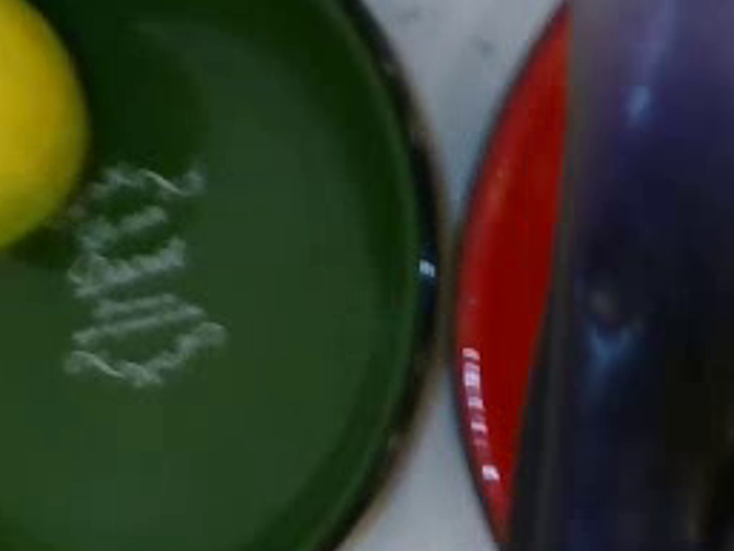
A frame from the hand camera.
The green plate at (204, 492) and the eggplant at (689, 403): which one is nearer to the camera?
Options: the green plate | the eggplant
the eggplant
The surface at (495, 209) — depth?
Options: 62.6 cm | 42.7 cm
42.7 cm
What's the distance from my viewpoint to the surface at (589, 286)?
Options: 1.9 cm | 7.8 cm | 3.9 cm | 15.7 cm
15.7 cm
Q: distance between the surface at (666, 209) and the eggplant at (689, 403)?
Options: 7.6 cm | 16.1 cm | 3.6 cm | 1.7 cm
1.7 cm
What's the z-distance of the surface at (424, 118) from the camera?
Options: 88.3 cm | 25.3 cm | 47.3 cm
47.3 cm
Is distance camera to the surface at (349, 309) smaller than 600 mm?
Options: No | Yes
Yes
